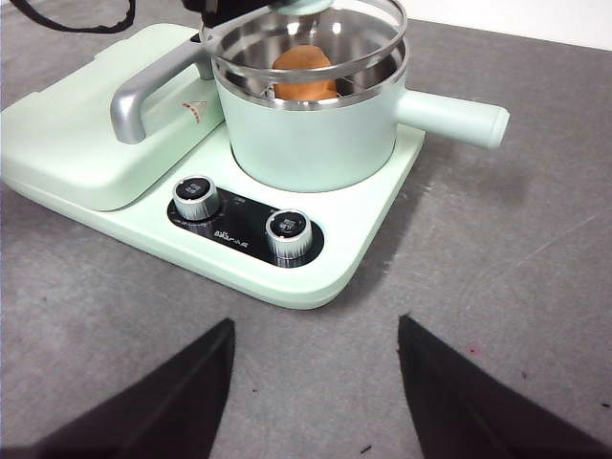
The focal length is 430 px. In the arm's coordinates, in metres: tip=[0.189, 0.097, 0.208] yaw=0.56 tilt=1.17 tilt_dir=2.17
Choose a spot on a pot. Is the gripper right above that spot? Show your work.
Pot: pixel (311, 134)
Spot straight below the gripper: below the picture
Gap right in the picture ≈ -0.008 m
Gap up in the picture ≈ 0.206 m
Picture right, in the arm's axes = (cos(yaw), sin(yaw)) = (cos(0.56), sin(0.56)) = (0.847, 0.531)
Picture up, in the arm's axes = (-sin(yaw), cos(yaw)) = (-0.531, 0.847)
Move = gap right * picture right + gap up * picture up = -0.008 * (0.847, 0.531) + 0.206 * (-0.531, 0.847) = (-0.116, 0.170) m
Target = tip + move = (0.189, 0.097) + (-0.116, 0.170) = (0.073, 0.267) m
Distance to move = sqrt((-0.116)^2 + 0.170^2) = 0.206 m
Lined up (within 0.02 m)? 0.206 >= 0.02, so no
